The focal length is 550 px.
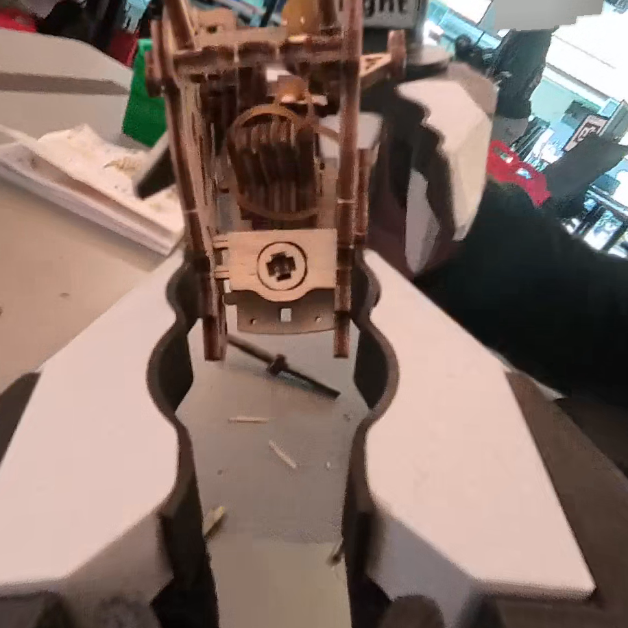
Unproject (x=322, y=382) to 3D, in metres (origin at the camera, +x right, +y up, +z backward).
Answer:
(0.005, -0.049, -0.406)

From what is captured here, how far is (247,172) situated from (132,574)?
94mm

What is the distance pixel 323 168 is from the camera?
0.140 meters

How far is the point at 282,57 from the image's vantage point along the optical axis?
11.5 cm

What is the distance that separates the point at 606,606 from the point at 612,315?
0.364 m

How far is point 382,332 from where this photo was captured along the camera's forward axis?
103 millimetres

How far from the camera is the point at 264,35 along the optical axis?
0.379ft

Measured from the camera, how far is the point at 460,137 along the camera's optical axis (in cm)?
16.5

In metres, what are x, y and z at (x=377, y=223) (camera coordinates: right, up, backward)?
(0.028, 0.042, -0.259)

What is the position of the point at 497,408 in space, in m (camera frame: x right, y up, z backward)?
(0.028, -0.014, -0.088)

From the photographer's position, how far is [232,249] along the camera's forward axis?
0.452 ft

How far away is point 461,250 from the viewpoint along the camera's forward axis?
35.1 cm

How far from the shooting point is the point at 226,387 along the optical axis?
0.345 m

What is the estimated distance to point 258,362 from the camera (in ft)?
1.261
